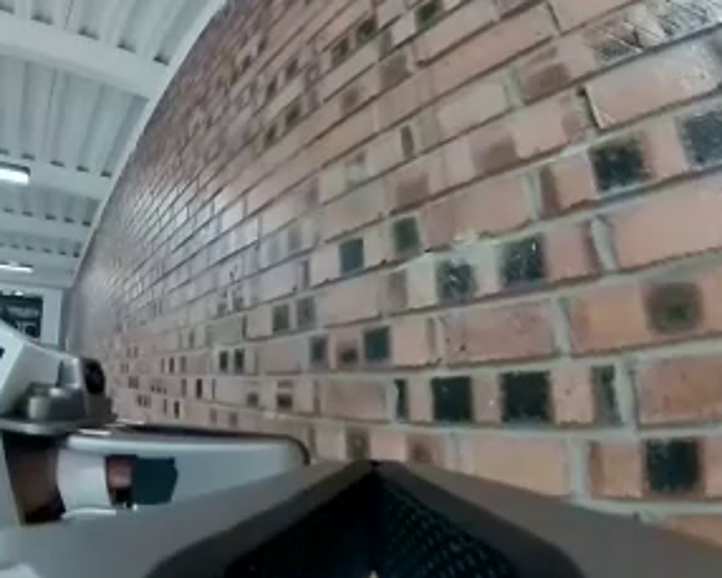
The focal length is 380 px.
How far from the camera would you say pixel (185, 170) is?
1117 mm

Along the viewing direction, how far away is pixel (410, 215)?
430 mm

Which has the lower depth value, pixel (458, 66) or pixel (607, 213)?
Pixel (607, 213)

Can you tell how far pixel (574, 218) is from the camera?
295 mm

